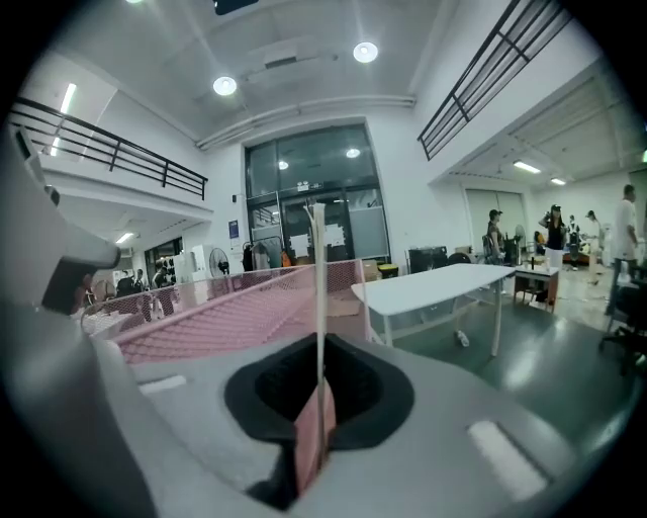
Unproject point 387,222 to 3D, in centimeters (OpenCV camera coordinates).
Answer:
(138.2, -85.0, 322.7)

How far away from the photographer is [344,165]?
3.367 m

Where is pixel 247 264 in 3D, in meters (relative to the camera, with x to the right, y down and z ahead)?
(-1.725, 0.101, 3.111)

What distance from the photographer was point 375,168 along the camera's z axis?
3.304 metres

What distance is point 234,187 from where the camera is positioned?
3309 millimetres

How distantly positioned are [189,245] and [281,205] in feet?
9.799

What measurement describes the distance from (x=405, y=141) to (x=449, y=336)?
4.124 metres

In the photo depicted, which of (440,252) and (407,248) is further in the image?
(407,248)

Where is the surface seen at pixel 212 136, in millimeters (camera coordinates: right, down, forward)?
(-3052, -3341, 2848)

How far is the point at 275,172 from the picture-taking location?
3508 mm

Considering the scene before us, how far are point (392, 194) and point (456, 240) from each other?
191.9 cm

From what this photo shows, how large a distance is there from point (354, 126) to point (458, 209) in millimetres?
3413

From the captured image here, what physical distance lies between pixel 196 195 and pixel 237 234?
5.359 feet

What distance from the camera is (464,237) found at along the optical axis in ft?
9.705

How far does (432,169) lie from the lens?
2662 mm

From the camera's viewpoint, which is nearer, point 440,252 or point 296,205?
point 440,252

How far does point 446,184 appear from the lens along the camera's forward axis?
2.908 meters

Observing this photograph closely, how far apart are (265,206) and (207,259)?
78.08 inches

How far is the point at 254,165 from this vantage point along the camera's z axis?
3552 mm

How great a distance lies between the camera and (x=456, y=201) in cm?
291.3
